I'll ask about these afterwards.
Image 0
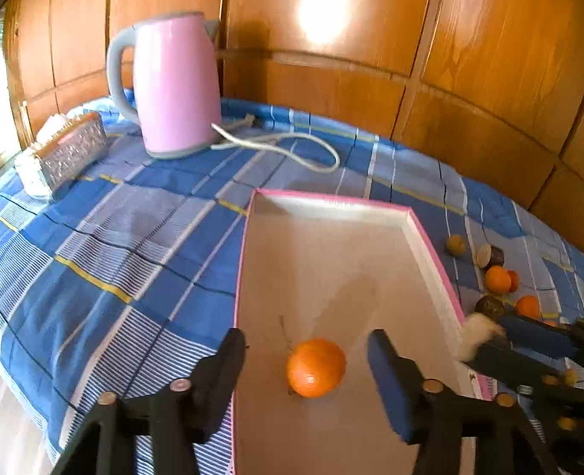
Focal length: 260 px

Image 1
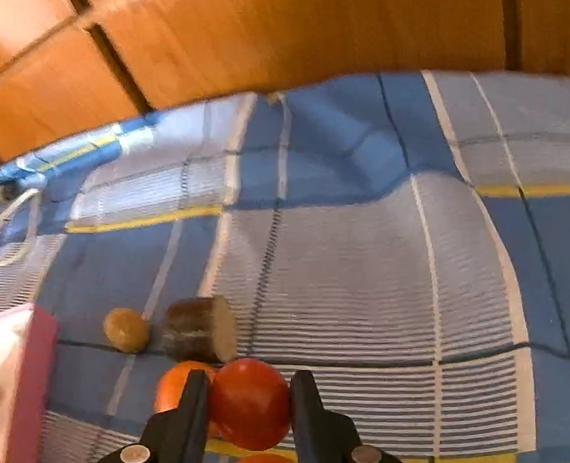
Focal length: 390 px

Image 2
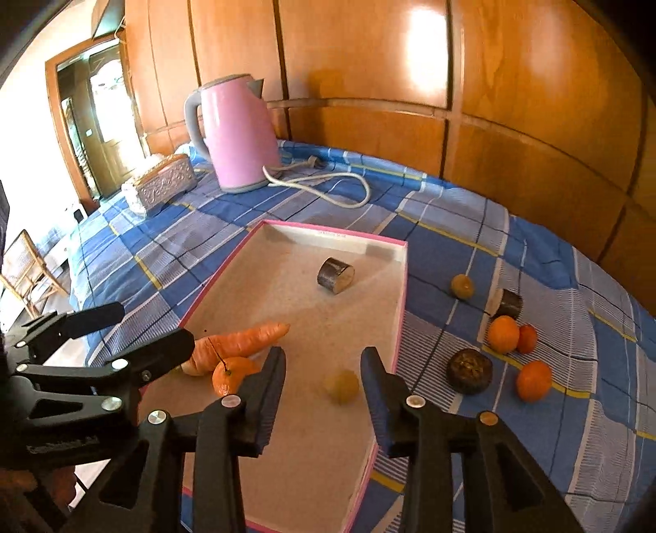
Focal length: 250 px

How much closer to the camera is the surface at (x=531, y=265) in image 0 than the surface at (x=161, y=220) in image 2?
14.6 centimeters
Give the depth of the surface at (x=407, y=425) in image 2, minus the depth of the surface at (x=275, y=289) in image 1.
-14.3 centimeters
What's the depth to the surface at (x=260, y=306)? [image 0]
around 20.9 centimeters
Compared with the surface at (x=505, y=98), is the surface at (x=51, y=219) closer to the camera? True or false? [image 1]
false
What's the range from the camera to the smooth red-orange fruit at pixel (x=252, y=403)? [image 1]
around 10.8 centimeters
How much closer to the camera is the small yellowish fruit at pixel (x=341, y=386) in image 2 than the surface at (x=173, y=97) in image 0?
14.9 centimeters
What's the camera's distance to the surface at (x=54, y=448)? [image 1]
around 17.3 centimeters
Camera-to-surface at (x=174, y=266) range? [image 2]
around 31.5 centimeters
